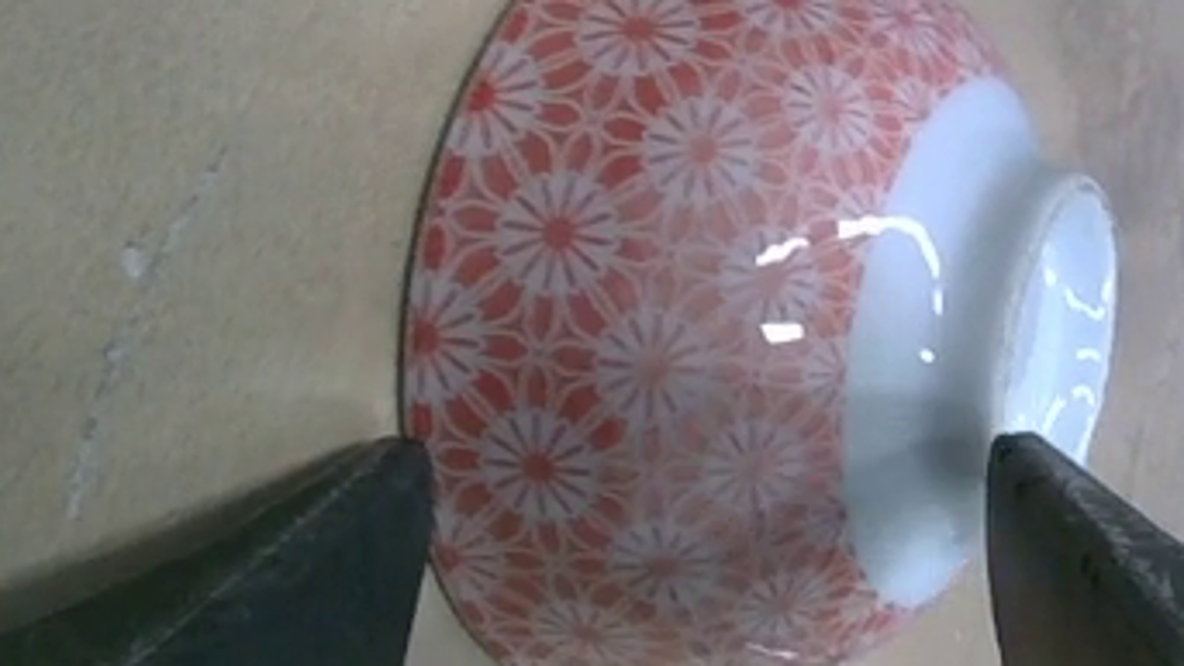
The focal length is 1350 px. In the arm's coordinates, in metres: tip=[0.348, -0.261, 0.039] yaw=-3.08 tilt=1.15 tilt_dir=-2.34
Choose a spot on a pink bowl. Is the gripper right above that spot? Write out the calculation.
Pink bowl: pixel (654, 322)
Spot straight below the gripper: (699, 465)
Gap right in the picture ≈ -0.004 m
Gap up in the picture ≈ 0.016 m
Picture right, in the arm's axes = (cos(yaw), sin(yaw)) = (cos(-3.08), sin(-3.08)) = (-0.998, -0.062)
Picture up, in the arm's axes = (-sin(yaw), cos(yaw)) = (0.062, -0.998)
Move = gap right × picture right + gap up × picture up = -0.004 × (-0.998, -0.062) + 0.016 × (0.062, -0.998) = (0.005, -0.016) m
Goal = tip + move = (0.348, -0.261) + (0.005, -0.016) = (0.353, -0.277) m
Distance to move = √(0.005² + (-0.016)²) = 0.017 m
Lined up (within 0.02 m)? 0.017 < 0.02, so yes
